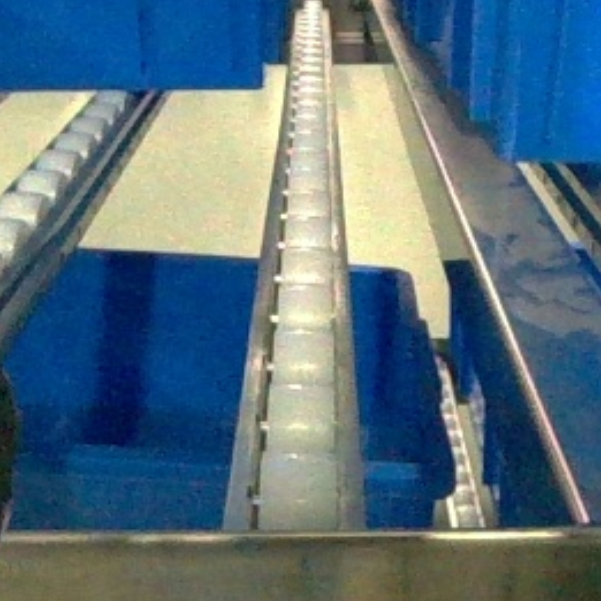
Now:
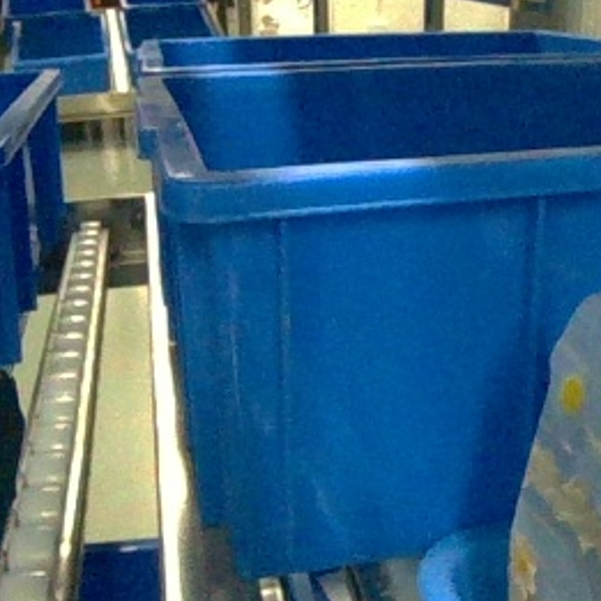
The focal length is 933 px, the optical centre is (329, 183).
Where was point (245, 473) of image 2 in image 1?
[524, 59]
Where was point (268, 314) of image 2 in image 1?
out of view
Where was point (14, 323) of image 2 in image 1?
[277, 25]
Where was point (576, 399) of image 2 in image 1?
out of view
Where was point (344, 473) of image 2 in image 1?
out of view
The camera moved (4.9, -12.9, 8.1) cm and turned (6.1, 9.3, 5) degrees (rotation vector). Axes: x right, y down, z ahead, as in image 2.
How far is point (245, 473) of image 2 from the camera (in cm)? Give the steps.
Match in image 1: (524, 59)
Lens distortion: small
Corrected for the turn = (524, 59) rotated by (-6.1, -9.3, -5) degrees = (362, 151)
Disparity in y = 151 - 473 = -322 px
Pixels from centre = 151 - 183 = -32 px
Depth = (focal length × move down - pixels from centre × move ahead) / disparity = (933 × (-12.9) - (-32) × 8.1) / (-322) = (-12035.7 - (-259.2)) / (-322) = -11776.5 / (-322) = 36.6 cm
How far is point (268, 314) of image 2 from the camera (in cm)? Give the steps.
Match in image 1: out of view, so can't triangulate
Estimated depth ≈ 34.2 cm
